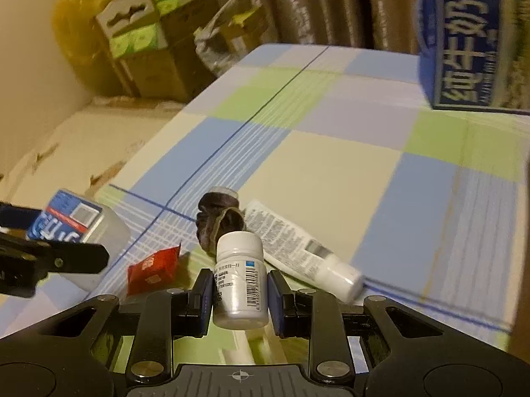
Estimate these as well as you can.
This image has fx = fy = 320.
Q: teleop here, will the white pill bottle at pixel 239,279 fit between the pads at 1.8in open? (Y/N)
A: Y
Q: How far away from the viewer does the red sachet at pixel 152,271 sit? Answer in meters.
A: The depth is 0.273m.
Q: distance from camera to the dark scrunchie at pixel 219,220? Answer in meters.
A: 0.271m.
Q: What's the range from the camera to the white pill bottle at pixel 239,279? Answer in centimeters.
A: Estimated at 13.0cm.
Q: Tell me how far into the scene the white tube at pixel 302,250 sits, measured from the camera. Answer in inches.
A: I'd say 10.3in.
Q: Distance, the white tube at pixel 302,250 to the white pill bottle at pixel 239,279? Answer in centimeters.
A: ~14.1cm
